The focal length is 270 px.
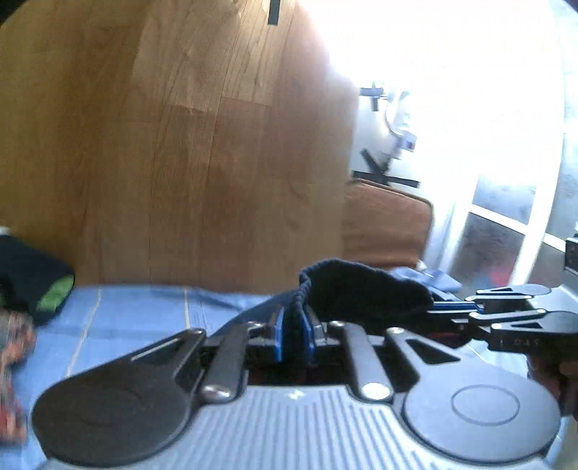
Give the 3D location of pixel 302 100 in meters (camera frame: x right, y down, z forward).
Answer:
(0.010, -0.271, 0.449)

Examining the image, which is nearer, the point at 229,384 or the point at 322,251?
the point at 229,384

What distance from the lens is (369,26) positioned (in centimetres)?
42.5

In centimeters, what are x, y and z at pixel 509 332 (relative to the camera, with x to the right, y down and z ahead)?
(17.1, 6.8, 16.1)

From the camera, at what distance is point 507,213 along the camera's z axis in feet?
1.780

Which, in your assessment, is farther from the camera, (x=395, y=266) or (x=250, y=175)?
(x=395, y=266)

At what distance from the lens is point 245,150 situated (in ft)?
1.448

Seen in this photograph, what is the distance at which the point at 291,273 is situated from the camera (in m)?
0.558

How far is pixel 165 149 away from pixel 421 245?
677 millimetres

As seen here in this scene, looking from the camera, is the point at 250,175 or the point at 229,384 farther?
the point at 250,175

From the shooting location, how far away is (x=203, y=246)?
46.4 centimetres

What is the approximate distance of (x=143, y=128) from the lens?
350 millimetres

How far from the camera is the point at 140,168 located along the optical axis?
369 mm

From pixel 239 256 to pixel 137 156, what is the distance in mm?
258

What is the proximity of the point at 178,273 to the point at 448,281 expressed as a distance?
26.23 inches

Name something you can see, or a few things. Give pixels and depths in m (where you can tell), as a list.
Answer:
- wooden board (180,144): 0.388 m
- small dark navy garment (362,293)
- light blue sheet (126,317): 0.342 m

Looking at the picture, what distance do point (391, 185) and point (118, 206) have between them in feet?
1.888

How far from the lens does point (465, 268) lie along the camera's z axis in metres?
0.674
